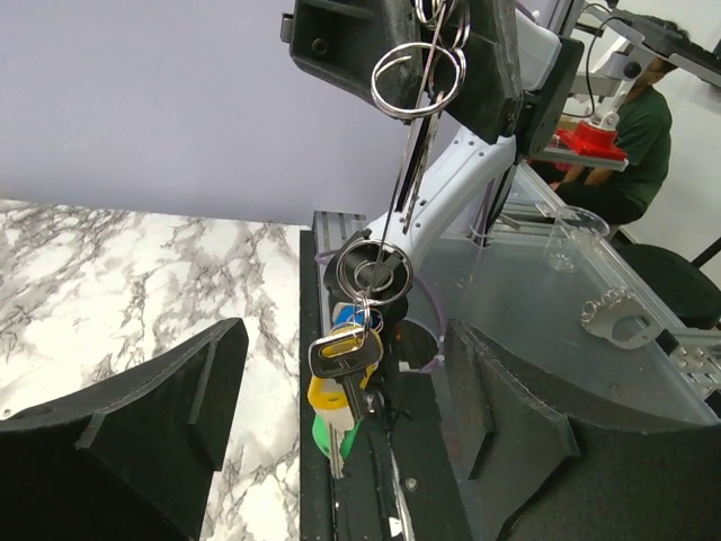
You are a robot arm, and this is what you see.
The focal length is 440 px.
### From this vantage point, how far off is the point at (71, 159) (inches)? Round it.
26 in.

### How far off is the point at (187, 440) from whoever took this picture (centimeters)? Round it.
10 cm.

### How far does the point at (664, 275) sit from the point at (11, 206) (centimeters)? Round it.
143 cm.

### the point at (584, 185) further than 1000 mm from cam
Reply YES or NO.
YES.

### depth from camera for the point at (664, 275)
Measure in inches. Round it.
46 in.

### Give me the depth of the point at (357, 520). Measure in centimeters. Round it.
39 cm.

